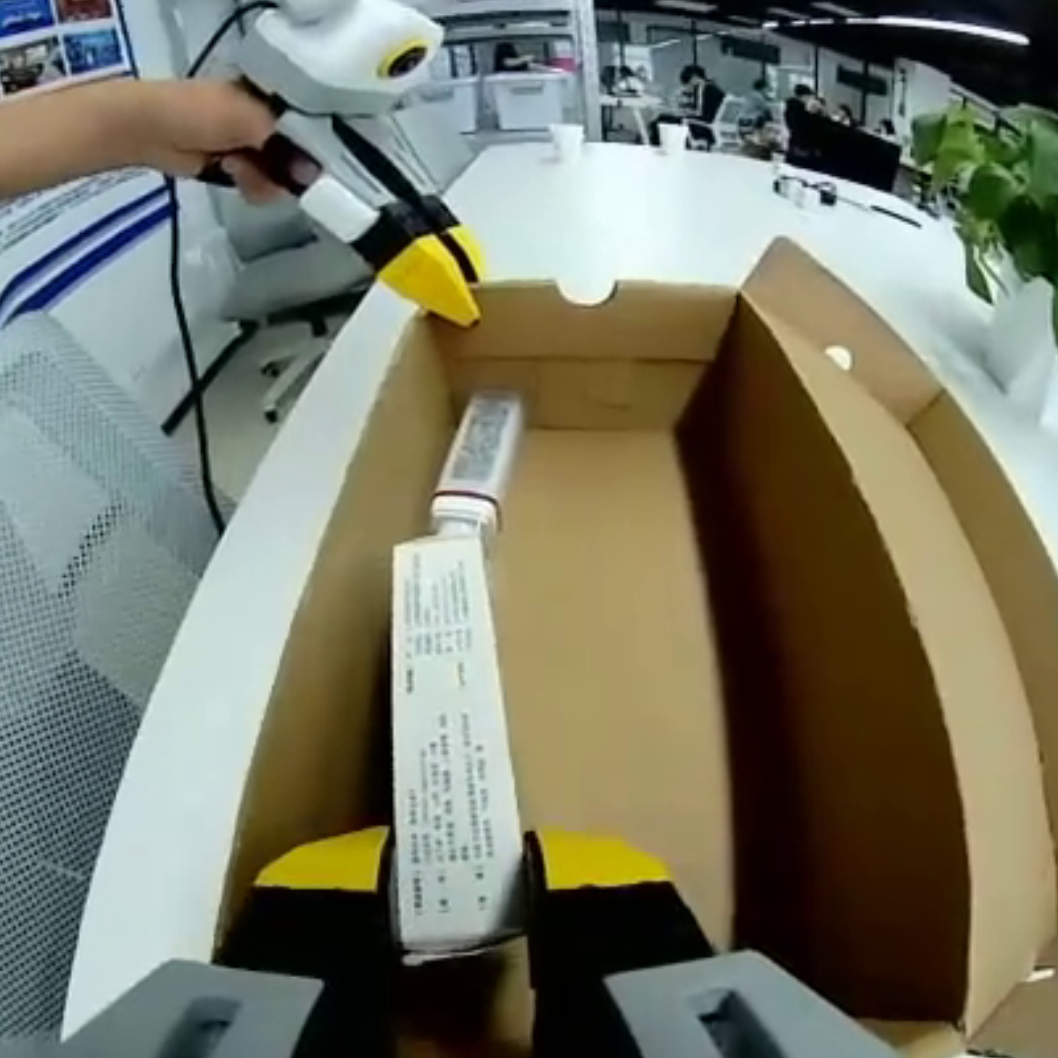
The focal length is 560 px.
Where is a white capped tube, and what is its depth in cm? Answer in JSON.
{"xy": [481, 439], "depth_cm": 24.8}
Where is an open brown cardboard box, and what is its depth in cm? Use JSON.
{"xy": [856, 626], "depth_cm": 13.0}
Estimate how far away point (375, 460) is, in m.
0.181
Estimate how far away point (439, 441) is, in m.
0.256
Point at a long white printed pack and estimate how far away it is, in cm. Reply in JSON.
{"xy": [455, 732], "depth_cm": 12.6}
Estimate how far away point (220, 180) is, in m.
0.218
